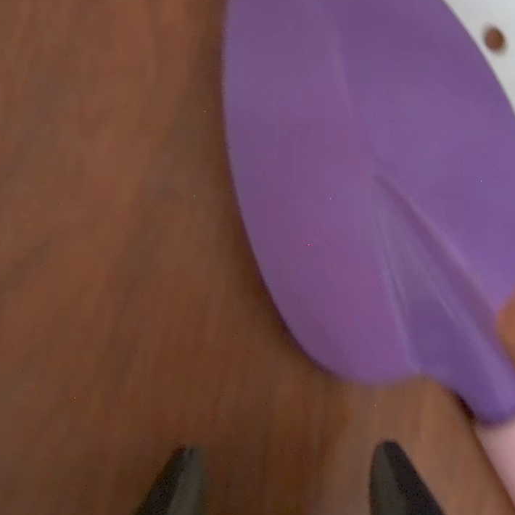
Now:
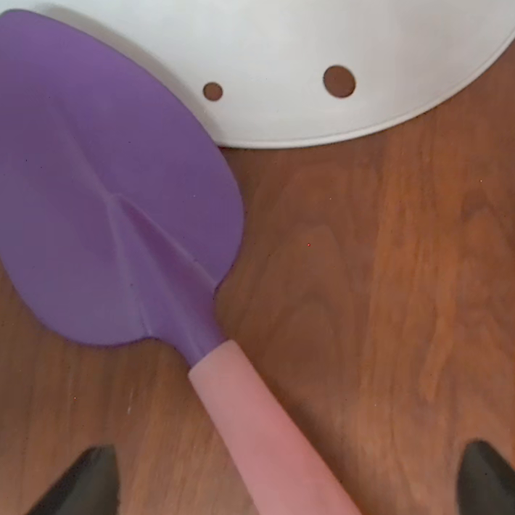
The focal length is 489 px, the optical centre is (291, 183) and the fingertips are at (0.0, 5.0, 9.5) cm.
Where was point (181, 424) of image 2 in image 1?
[448, 489]
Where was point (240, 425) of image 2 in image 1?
out of view
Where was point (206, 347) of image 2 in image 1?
[514, 401]
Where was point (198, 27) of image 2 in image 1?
out of view
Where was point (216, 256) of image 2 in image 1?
[505, 268]
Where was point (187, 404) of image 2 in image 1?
[455, 464]
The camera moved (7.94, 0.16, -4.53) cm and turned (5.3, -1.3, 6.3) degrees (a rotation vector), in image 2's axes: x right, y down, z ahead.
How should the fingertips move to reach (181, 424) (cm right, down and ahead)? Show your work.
Same point in image 1: (448, 489)
Lens distortion: small
With the camera's turn undone = (448, 489) rotated by (-5.3, 1.3, -6.3) degrees = (509, 537)
Disparity in x = 509 - 181 = 328 px
Pixels from centre = 509 - 291 = 218 px
Depth = (focal length * move right - pixels from centre * move ahead) / disparity = (489 * 7.94 - 218 * (-4.53)) / 328 = (3882.66 - (-987.54)) / 328 = 4870.2 / 328 = 14.8 cm
Right of the camera ~ -3.3 cm
Down from the camera ~ 6.8 cm
From the fingertips = (right, down, depth) - fingertips = (-3.3, 6.8, 14.8) - (0.0, 5.0, 9.5) = (-3.3, 1.8, 5.3) cm
Between the fingers? no
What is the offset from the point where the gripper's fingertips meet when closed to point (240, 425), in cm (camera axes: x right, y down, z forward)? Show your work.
Same point in image 1: out of view, so can't triangulate
Estimated depth ~ 14.2 cm
Right of the camera ~ -1.5 cm
Down from the camera ~ 6.6 cm
From the fingertips = (right, down, depth) - fingertips = (-1.5, 6.6, 14.2) - (0.0, 5.0, 9.5) = (-1.5, 1.6, 4.7) cm
Between the fingers? no
